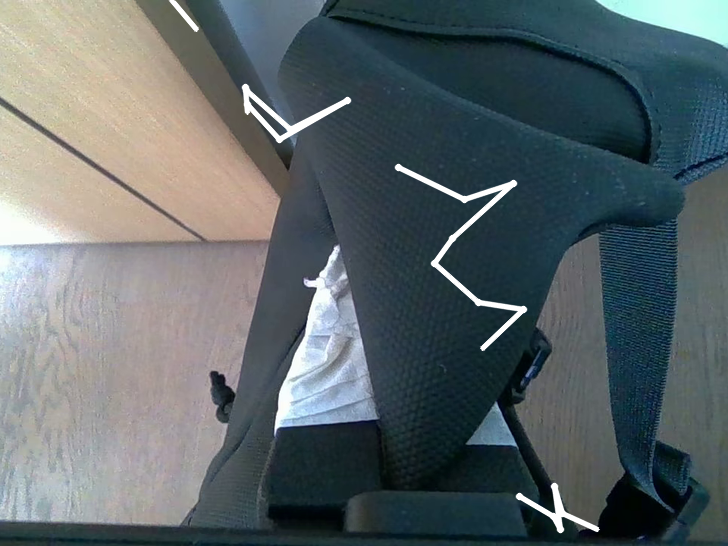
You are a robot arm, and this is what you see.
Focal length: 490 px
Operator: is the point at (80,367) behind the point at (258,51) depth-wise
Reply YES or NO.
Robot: YES
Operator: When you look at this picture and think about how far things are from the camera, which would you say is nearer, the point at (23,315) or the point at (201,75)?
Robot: The point at (201,75)
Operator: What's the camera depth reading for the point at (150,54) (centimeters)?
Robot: 29.4 cm
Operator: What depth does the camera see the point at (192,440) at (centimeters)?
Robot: 64.4 cm
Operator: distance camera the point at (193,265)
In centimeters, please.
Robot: 69.3 cm
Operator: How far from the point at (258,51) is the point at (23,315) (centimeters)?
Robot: 55.4 cm
